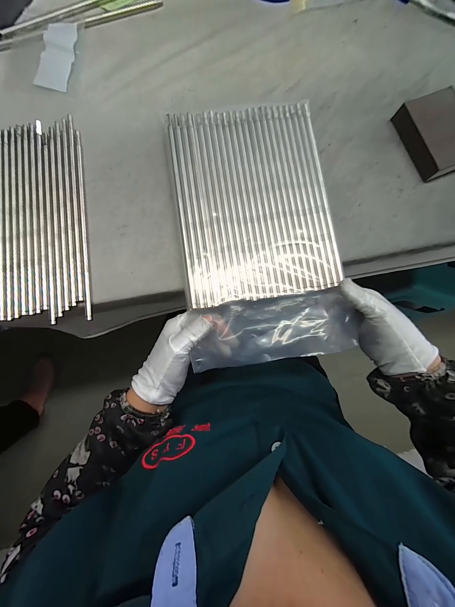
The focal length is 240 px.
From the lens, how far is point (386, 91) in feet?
1.077

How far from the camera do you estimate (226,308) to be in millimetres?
289

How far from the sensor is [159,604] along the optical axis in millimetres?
121

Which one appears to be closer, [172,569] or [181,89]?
[172,569]

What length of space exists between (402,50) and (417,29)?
4.1cm

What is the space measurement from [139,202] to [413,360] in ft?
1.160

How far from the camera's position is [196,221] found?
0.277 meters

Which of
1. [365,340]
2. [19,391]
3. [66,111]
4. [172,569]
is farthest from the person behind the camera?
[19,391]

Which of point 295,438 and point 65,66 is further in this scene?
point 65,66

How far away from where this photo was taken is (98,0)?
33.4cm

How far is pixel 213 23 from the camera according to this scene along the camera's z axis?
33.4 cm

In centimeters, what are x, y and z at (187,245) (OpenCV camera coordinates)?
(-4.4, -6.5, 27.2)

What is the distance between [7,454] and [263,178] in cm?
168.4

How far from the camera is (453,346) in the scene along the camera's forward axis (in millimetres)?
1334

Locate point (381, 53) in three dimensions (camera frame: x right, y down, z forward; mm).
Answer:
(213, -347, 335)

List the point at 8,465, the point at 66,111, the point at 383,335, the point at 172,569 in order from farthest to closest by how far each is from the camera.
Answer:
the point at 8,465
the point at 66,111
the point at 383,335
the point at 172,569

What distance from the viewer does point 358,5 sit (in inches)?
13.62

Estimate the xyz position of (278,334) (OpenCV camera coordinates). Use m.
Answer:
(0.057, 0.034, 0.268)

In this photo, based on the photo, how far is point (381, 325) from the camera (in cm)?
24.1

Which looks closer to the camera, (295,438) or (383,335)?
(295,438)

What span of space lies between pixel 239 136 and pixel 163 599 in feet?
1.319

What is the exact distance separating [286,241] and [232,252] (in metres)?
0.064

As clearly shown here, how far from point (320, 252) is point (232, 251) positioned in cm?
10.2
